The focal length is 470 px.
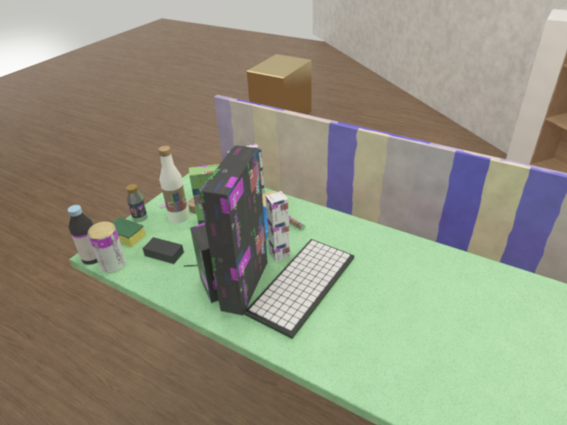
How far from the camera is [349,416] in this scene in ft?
6.032

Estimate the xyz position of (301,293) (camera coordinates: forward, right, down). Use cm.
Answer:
(109.6, 4.3, 19.1)

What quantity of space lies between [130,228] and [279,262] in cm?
42.8

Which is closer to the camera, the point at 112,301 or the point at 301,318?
the point at 301,318

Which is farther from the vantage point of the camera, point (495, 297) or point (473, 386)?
point (495, 297)

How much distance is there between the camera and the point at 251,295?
3.635 ft

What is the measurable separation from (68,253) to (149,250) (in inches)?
67.85

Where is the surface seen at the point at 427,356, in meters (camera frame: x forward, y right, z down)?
(0.963, 0.297, 0.297)

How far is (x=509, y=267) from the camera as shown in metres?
1.161

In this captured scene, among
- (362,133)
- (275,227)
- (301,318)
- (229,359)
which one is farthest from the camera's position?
(229,359)

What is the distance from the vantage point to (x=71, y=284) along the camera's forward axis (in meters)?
2.479

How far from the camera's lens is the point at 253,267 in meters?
1.087

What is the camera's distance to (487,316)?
104.0cm

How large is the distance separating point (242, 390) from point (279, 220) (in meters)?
1.104

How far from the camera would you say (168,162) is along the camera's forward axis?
1246 mm

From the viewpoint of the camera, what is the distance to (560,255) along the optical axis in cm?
123.3

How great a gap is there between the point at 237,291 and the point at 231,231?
0.170 m
